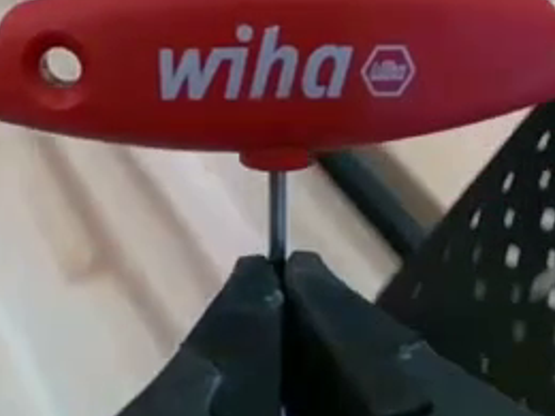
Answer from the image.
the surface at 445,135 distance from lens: 65 cm
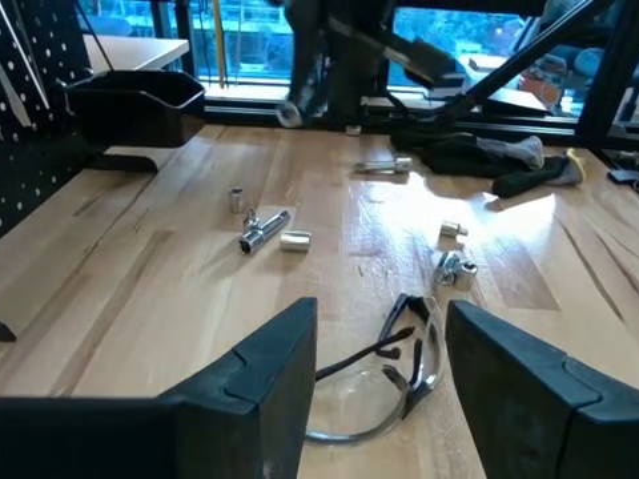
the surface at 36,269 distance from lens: 35 cm
